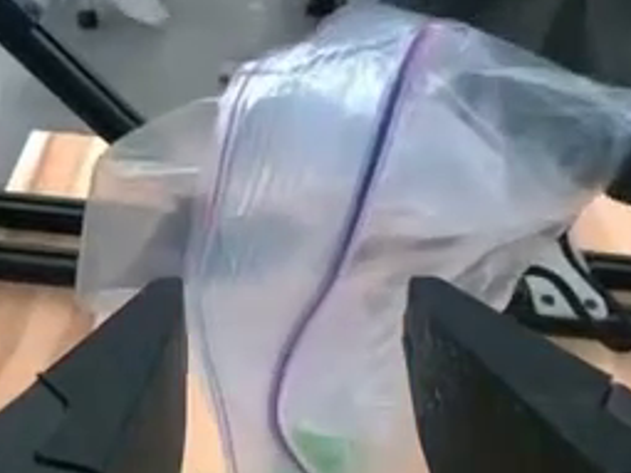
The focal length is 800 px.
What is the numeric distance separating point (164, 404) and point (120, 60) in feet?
7.495

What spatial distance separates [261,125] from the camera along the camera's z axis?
128mm

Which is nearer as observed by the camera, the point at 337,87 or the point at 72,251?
the point at 337,87

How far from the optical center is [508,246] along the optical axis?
131 mm

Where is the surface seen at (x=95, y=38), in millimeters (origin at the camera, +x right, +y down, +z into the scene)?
(-662, -595, 2323)

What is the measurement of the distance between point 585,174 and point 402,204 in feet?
0.095

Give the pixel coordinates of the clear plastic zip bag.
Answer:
[367,211]

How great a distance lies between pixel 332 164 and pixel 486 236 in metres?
0.026

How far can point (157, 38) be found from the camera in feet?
7.779

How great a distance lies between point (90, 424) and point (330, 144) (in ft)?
0.237

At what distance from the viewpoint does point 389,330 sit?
0.137 metres

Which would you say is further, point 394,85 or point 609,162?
point 394,85

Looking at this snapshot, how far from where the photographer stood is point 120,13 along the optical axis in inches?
97.10

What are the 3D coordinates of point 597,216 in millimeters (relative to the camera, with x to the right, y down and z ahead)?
(235, -18, 699)

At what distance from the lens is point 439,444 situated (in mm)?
97

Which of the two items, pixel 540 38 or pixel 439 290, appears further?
pixel 540 38

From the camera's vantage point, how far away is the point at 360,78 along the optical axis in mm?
128

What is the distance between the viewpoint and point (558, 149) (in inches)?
4.45
